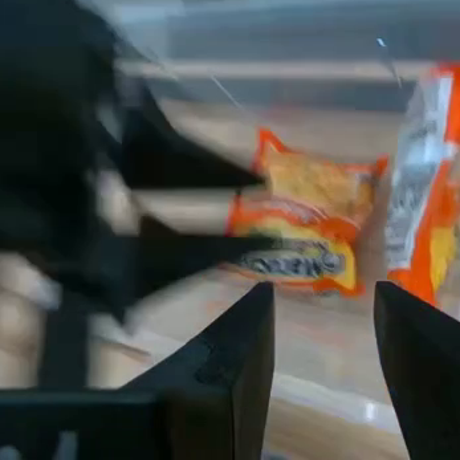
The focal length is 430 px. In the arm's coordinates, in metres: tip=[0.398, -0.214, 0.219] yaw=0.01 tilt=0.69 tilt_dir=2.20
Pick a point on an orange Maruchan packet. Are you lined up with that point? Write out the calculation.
Orange Maruchan packet: pixel (313, 208)
Spot straight below the gripper: (440, 303)
Offset right in the picture ~ -0.074 m
Offset up in the picture ~ 0.066 m
Picture right, in the arm's axes = (cos(yaw), sin(yaw)) = (cos(0.01), sin(0.01)) = (1.000, 0.010)
Picture up, in the arm's axes = (-sin(yaw), cos(yaw)) = (-0.010, 1.000)
Move = offset right * picture right + offset up * picture up = -0.074 * (1.000, 0.010) + 0.066 * (-0.010, 1.000) = (-0.075, 0.065) m
Target = tip + move = (0.398, -0.214) + (-0.075, 0.065) = (0.323, -0.149) m
Length of the move = sqrt((-0.075)**2 + 0.065**2) = 0.099 m
Lined up (within 0.02 m)? 0.099 >= 0.02, so no
